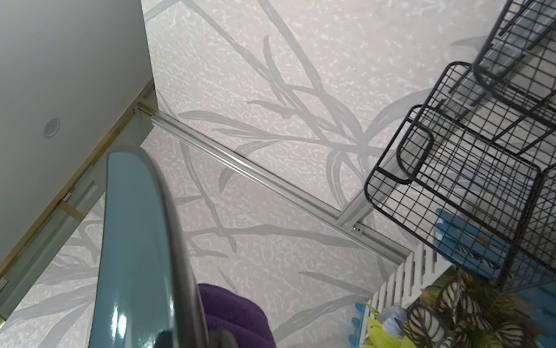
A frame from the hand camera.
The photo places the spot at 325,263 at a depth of 913 millimetres.
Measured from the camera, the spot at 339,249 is 931 millimetres away.
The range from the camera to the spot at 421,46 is 526 millimetres.
